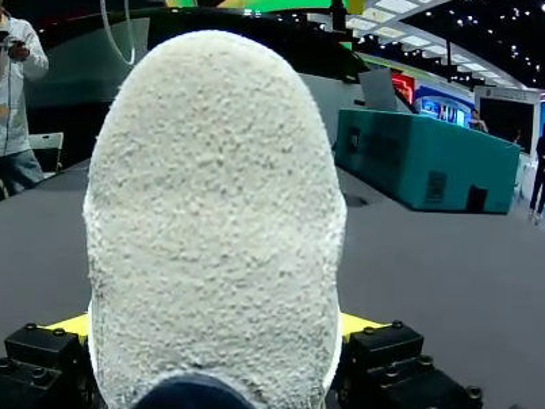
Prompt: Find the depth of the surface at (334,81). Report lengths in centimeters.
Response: ~250.4cm

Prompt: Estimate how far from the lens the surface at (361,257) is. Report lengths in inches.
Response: ~9.9in

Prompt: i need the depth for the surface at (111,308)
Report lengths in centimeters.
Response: ~5.5cm

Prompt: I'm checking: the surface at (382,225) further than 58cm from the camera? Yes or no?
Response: No

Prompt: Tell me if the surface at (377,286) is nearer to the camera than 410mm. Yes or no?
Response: Yes

